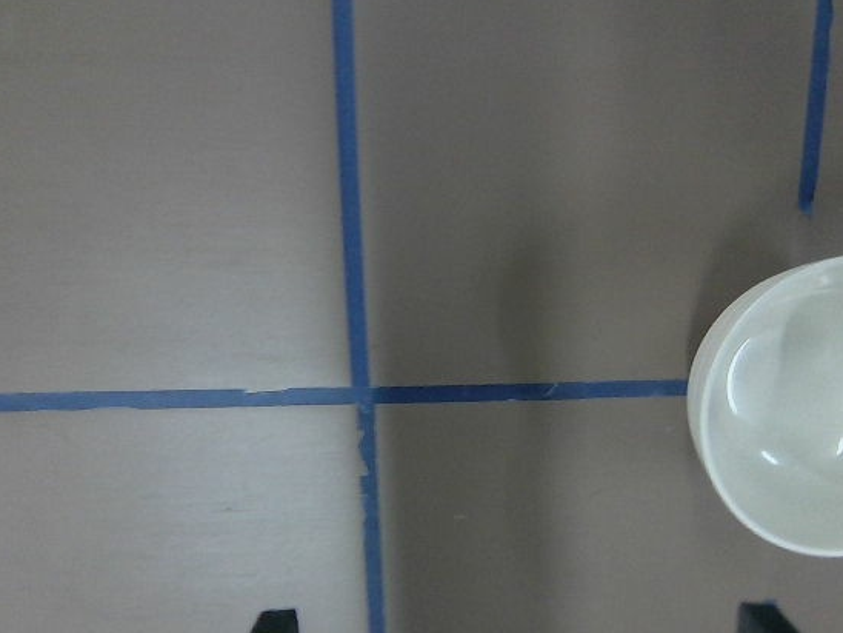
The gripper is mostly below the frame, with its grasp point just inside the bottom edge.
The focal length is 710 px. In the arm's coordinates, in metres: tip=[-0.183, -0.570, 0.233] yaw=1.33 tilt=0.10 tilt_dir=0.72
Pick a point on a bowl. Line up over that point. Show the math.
Bowl: pixel (817, 388)
Going straight down, the gripper lands at: (449, 398)
Offset right in the picture: about 0.208 m
Offset up in the picture: about -0.003 m
Picture right, in the arm's axes = (cos(yaw), sin(yaw)) = (cos(1.33), sin(1.33)) = (0.238, 0.971)
Picture up, in the arm's axes = (-sin(yaw), cos(yaw)) = (-0.971, 0.238)
Move = offset right * picture right + offset up * picture up = 0.208 * (0.238, 0.971) + (-0.003) * (-0.971, 0.238) = (0.052, 0.201) m
New position = tip + move = (-0.183, -0.570) + (0.052, 0.201) = (-0.131, -0.369) m
Distance to move = sqrt(0.052^2 + 0.201^2) = 0.208 m
Lined up before moving (within 0.02 m)? 0.208 >= 0.02, so no
